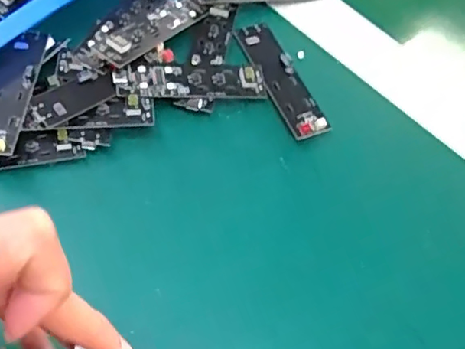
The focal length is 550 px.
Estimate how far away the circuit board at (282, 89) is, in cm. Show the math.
Endpoints: (248, 26), (314, 137)
Physical span: about 8.0 cm
Apparent span = sqrt((314 - 248)^2 + (137 - 26)^2) = 129 px
Distance = focal length * physical span / apparent span = 550 * 8.0 / 129 = 34.1 cm
